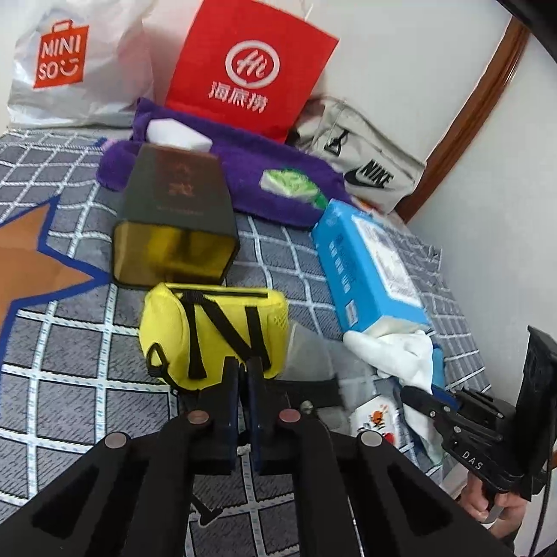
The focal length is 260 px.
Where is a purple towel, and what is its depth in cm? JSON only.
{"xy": [245, 153], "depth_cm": 38.9}
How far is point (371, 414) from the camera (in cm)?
18.1
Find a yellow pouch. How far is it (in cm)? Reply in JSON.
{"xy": [248, 324], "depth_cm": 17.7}
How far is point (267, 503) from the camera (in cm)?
12.5
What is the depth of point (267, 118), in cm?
37.2
